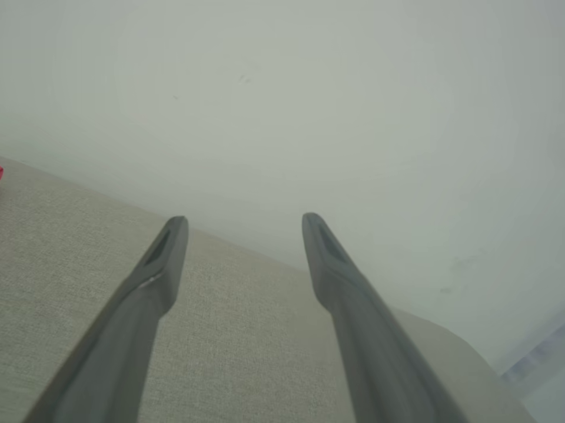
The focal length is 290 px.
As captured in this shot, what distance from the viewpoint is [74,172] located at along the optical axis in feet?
1.866

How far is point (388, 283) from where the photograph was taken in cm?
80.7

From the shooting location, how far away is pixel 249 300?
1.257 feet

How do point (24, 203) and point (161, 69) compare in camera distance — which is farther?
point (161, 69)

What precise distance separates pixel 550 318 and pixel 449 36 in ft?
3.191

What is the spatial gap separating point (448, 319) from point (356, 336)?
1.004 metres

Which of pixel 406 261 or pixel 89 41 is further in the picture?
pixel 406 261

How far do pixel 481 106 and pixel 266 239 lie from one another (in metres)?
0.556

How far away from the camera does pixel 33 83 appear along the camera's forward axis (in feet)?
1.605

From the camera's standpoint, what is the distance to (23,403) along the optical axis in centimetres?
17.6

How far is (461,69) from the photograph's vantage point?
0.595 metres

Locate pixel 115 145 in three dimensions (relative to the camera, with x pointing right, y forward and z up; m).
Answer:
(-0.340, 0.559, 0.135)

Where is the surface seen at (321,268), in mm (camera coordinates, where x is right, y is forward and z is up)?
(11, 85, -16)

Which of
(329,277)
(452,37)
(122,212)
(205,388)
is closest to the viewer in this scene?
(329,277)

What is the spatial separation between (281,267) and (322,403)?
0.228 meters

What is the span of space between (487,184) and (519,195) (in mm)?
106

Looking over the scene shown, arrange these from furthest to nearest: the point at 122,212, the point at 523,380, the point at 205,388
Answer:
the point at 523,380 → the point at 122,212 → the point at 205,388

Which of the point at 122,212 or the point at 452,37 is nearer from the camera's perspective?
the point at 122,212

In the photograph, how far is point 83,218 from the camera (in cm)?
35.8

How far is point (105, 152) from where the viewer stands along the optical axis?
0.562 m

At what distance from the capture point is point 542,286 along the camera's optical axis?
90.0cm

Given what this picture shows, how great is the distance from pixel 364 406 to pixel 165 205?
0.632 metres

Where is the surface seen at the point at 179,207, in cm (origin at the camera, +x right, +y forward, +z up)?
(-23.0, 63.2, 0.8)
